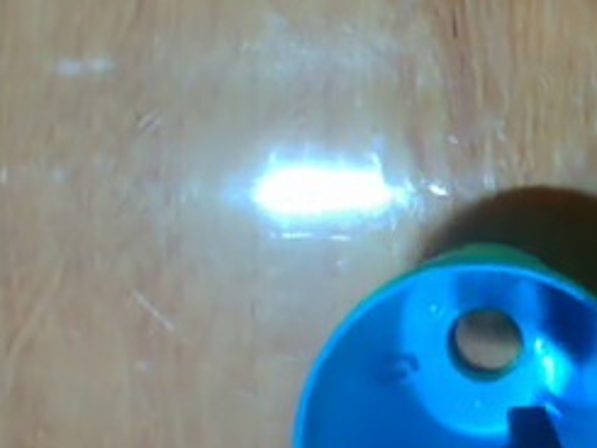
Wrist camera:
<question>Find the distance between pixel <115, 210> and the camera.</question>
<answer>Its depth is about 0.338 meters.</answer>
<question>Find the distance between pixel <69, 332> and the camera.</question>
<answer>Its depth is about 0.344 meters.</answer>
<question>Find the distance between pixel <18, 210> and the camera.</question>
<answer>Its depth is about 0.342 meters.</answer>
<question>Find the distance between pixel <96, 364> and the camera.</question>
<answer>Its depth is about 0.344 meters.</answer>
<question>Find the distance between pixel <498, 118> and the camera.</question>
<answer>Its depth is about 0.318 meters.</answer>
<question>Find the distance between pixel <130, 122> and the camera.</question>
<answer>Its depth is about 0.334 meters.</answer>
